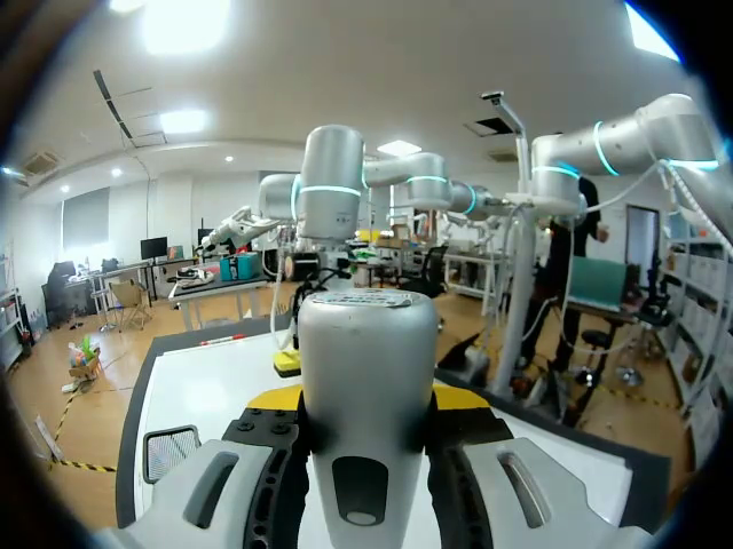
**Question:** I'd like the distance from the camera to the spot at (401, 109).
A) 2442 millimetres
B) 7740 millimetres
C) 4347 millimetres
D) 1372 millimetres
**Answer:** A

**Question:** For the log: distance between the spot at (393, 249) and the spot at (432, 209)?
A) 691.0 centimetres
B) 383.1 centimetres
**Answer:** B

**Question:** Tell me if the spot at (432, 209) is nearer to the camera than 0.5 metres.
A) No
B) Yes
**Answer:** A

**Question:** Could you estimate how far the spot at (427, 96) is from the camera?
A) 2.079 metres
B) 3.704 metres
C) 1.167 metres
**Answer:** A

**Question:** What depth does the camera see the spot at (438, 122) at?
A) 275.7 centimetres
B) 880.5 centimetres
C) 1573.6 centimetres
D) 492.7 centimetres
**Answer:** A

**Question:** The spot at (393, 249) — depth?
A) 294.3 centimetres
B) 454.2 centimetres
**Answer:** B

